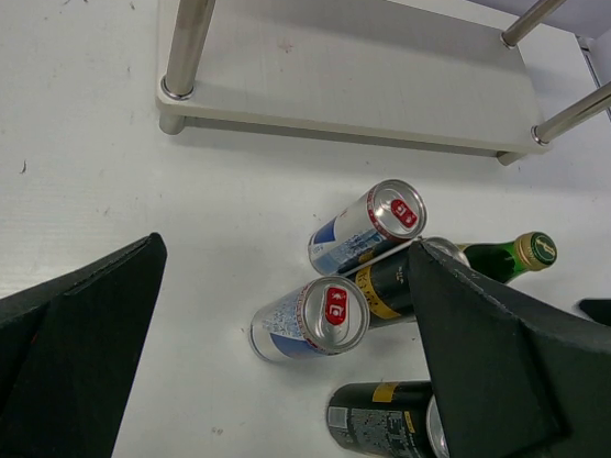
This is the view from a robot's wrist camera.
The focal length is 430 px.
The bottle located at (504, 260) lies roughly 9.8 in from the fingertips.
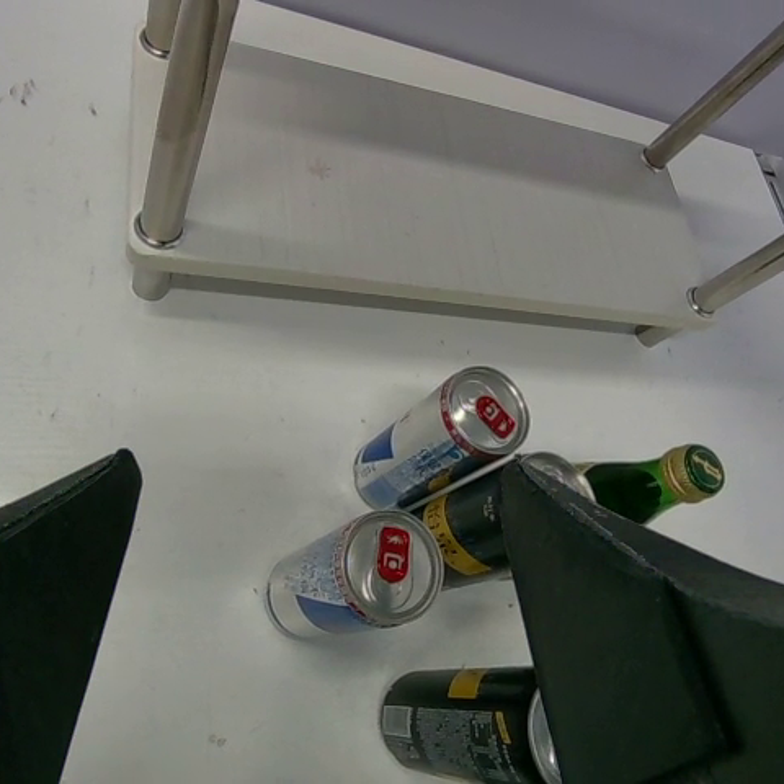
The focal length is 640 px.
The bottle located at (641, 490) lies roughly 9.9 in from the fingertips.
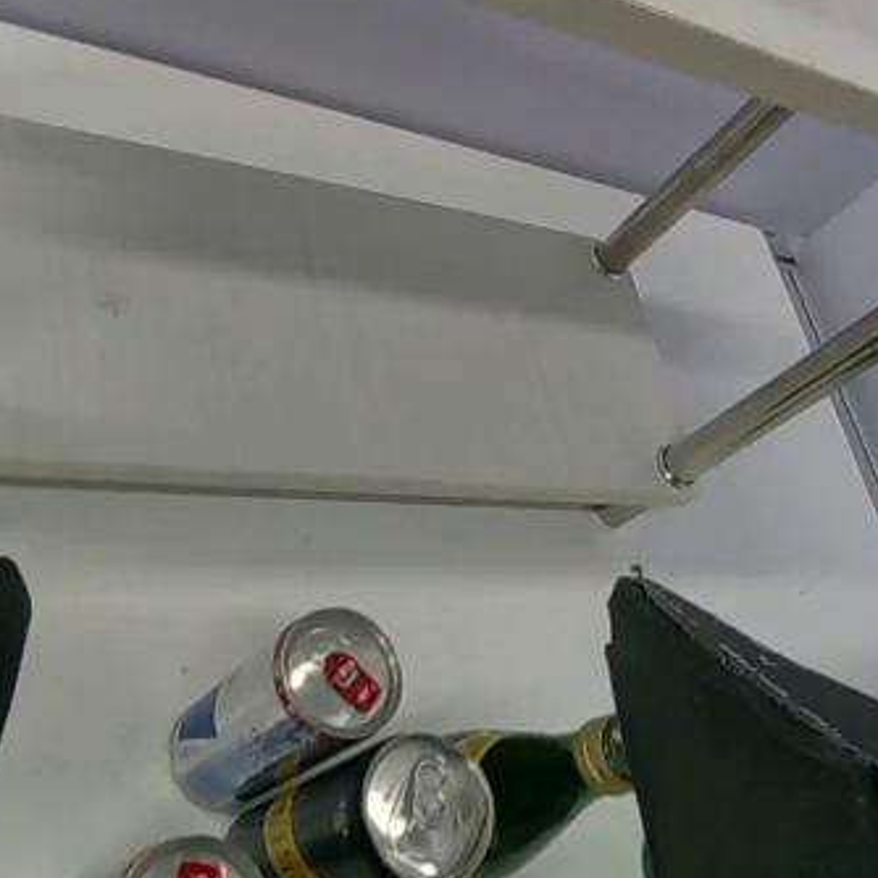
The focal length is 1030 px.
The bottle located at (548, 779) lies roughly 10.7 in from the fingertips.
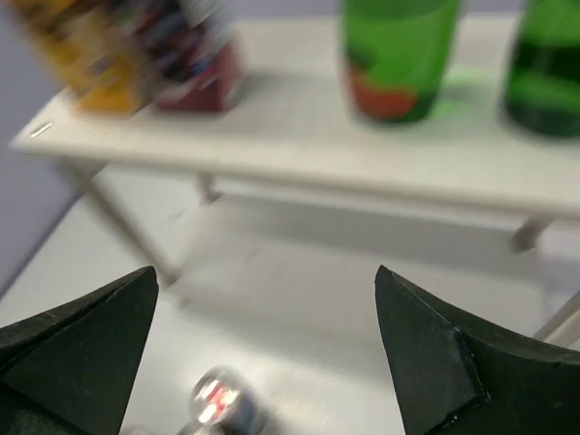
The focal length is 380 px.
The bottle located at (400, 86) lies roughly 6.1 in from the fingertips.
